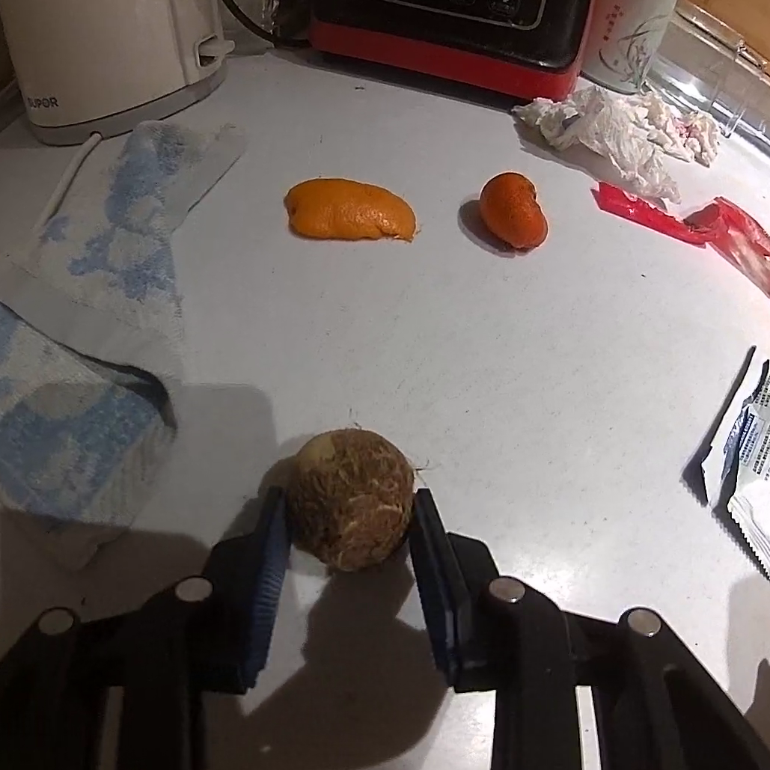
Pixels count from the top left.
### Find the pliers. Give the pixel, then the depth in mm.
This photo doesn't show any pliers.

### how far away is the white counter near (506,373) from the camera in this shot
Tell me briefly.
Somewhere near 156 millimetres.

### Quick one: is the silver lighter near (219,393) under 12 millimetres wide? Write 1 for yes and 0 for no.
I can't find the silver lighter in this picture.

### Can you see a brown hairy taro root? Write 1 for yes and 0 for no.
1

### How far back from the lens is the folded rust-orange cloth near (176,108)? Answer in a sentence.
I'd need a view that shows the folded rust-orange cloth, and this one doesn't.

